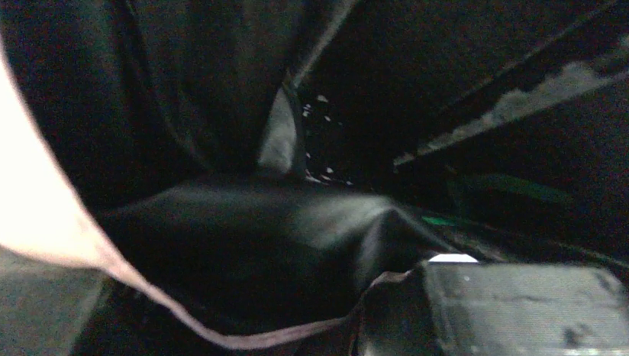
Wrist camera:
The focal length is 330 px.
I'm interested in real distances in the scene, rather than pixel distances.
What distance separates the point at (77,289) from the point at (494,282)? Close to 42mm.
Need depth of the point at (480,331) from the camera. 30mm, roughly.
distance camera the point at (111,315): The depth is 32mm.
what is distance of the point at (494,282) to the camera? It's about 33mm away.
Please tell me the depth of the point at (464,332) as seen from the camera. Close to 30mm.
